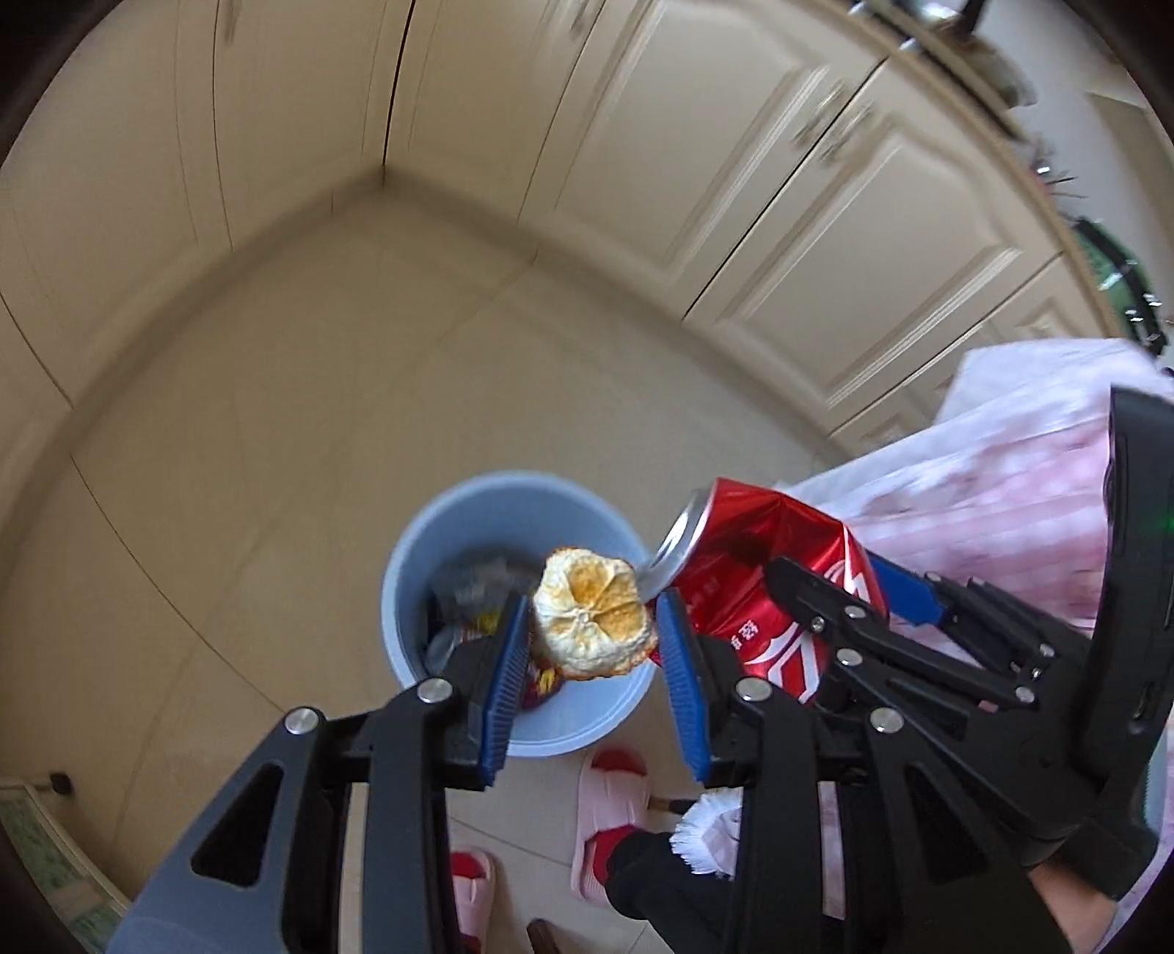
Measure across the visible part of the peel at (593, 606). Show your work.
Actual size: about 3.6 cm
Endpoints: (589, 549), (598, 677)
Size in pixels = sqrt((598 - 589)^2 + (677 - 549)^2) = 128 px
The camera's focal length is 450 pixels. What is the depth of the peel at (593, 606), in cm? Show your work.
Depth = focal length * actual size / size in pixels = 450 * 3.6 / 128 = 12.7 cm
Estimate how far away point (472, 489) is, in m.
0.385
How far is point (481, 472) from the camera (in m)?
0.675
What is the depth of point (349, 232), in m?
0.772
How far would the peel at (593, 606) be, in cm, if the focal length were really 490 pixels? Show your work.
Depth = focal length * actual size / size in pixels = 490 * 3.6 / 128 = 13.8 cm
